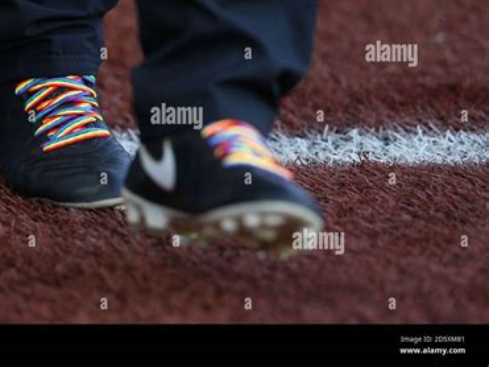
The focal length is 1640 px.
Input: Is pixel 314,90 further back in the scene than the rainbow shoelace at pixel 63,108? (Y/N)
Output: Y
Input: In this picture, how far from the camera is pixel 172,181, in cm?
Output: 129 cm
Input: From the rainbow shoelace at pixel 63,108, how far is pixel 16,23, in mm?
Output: 90 mm
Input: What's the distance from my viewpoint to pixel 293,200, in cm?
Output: 124 cm
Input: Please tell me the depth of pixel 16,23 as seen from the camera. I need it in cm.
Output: 150 cm
